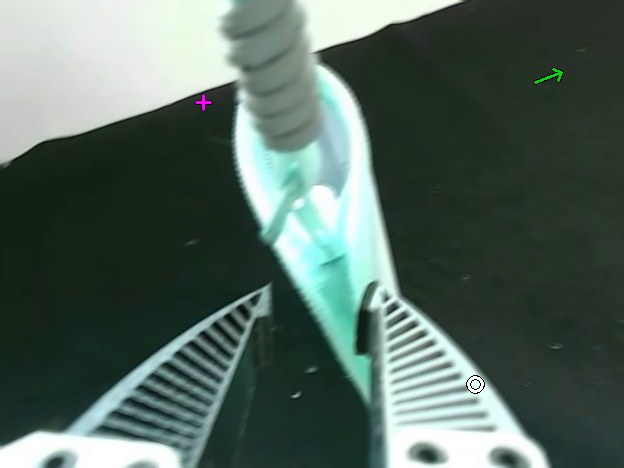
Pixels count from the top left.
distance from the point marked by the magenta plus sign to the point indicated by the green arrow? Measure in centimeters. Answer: 35.2
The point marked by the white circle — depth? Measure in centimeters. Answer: 9.1
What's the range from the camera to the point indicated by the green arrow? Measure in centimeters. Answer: 48.5
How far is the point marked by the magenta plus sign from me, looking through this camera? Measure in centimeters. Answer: 47.8
